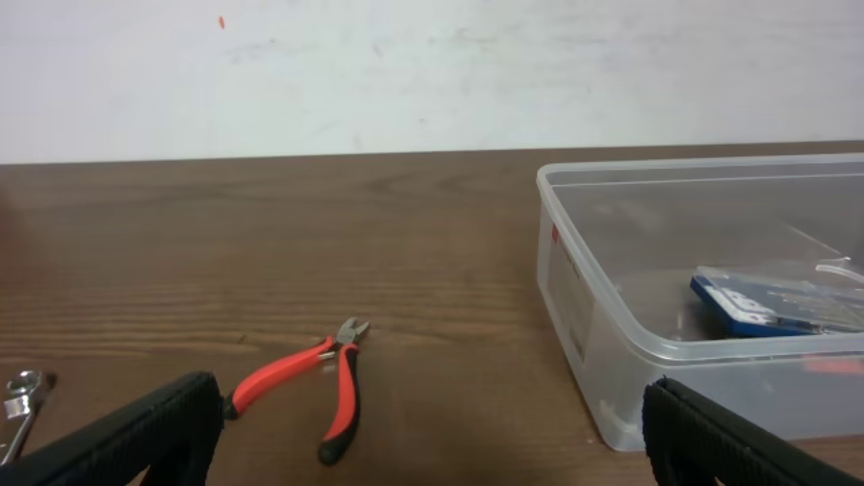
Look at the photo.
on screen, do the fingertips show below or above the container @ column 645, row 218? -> Below.
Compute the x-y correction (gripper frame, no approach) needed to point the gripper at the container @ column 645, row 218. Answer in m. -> Right: 0.172 m and down: 0.066 m.
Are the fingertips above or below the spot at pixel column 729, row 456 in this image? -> Above.
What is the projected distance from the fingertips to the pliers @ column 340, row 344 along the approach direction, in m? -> 0.175 m.
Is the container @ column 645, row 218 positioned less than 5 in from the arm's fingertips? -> No.
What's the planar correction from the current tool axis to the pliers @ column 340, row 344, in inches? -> Left: 2.6 in and down: 5.0 in.
